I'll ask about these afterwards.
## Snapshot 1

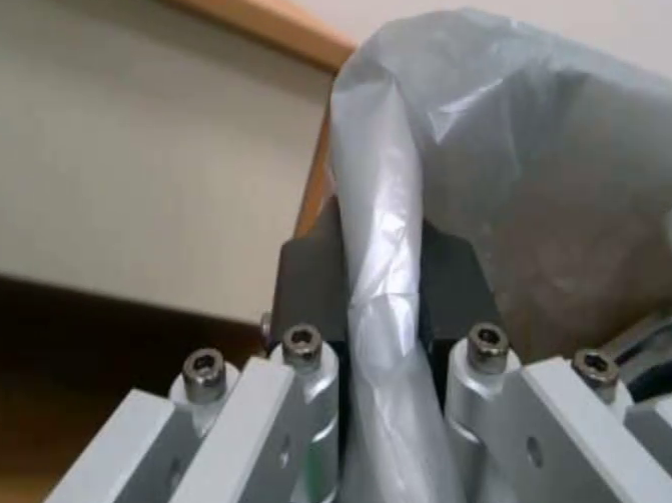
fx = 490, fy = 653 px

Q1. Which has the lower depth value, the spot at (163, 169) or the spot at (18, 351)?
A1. the spot at (163, 169)

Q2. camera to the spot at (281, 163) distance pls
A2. 309mm

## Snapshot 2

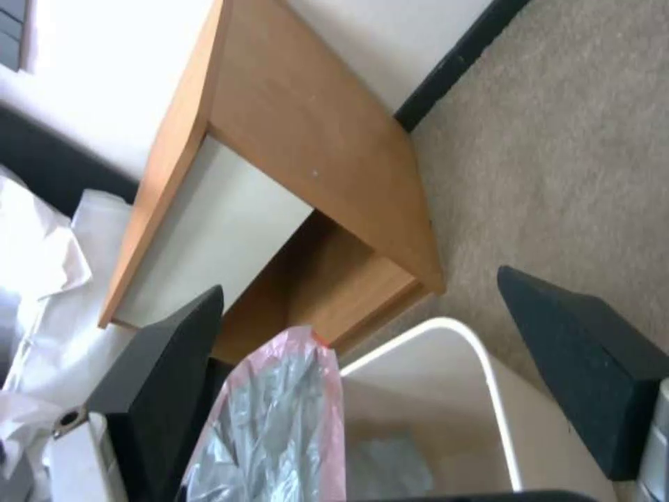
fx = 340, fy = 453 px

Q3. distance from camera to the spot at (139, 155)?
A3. 775mm

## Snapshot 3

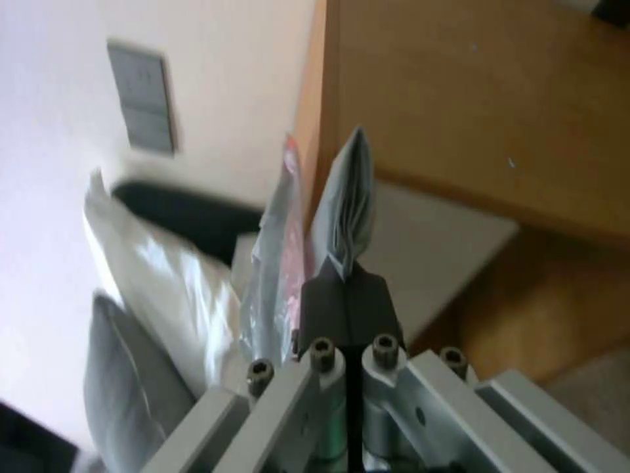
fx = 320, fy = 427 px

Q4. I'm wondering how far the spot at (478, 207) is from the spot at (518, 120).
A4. 103mm

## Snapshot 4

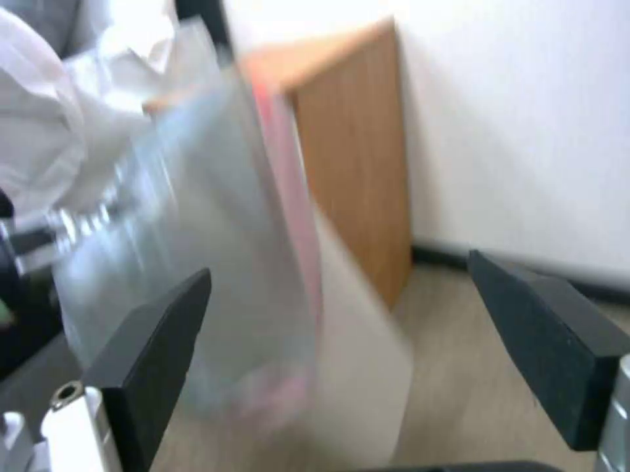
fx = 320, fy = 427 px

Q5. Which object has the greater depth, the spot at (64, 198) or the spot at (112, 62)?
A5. the spot at (112, 62)

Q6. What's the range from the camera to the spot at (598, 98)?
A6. 493mm

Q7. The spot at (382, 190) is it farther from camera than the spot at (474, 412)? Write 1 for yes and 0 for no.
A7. 1

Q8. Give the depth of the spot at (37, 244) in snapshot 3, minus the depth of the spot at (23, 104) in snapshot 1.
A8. 668mm

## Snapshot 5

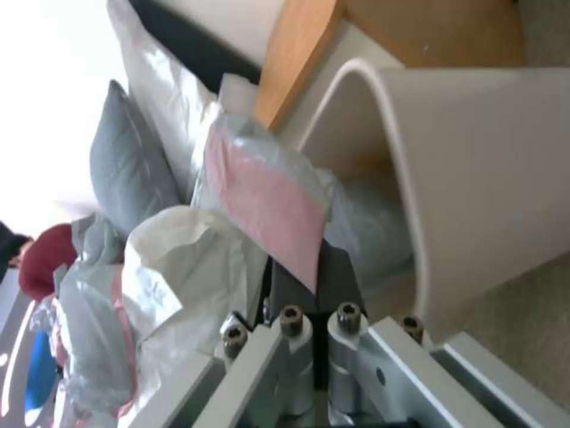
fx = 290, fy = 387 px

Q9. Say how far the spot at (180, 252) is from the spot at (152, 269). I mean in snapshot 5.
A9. 71mm

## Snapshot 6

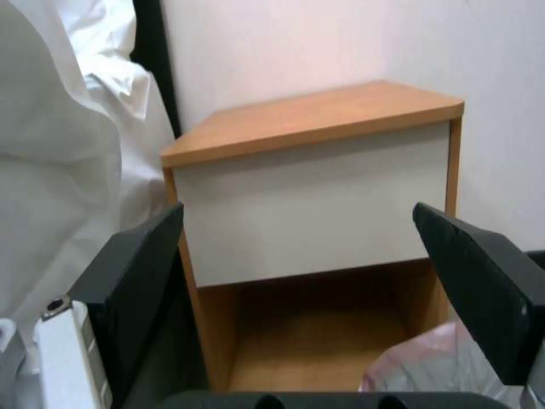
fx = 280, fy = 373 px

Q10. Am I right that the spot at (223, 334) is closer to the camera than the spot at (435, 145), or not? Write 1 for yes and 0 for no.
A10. 0

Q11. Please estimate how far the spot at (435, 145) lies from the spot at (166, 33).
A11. 593mm

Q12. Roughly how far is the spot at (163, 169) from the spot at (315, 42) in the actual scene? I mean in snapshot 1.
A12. 106mm

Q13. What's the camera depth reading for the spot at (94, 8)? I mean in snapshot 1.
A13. 246mm

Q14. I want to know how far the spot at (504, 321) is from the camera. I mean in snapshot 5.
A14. 506mm

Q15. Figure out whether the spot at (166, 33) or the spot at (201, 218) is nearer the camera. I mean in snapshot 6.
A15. the spot at (201, 218)

